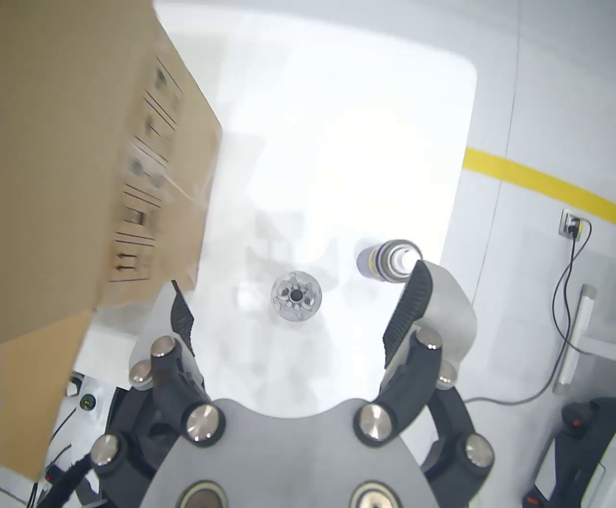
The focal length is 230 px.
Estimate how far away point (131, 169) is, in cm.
18.1
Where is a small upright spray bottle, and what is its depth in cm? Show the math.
Pixel: (385, 261)
Endpoints: (388, 282), (390, 240)
Size in pixels = √((390 − 388)² + (282 − 240)²) = 42 px
Physical size ≈ 4.4 cm
Depth = focal length × physical size / size in pixels = 230 × 4.4 / 42 = 24.1 cm
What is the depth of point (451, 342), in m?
0.080
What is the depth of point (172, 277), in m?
0.270
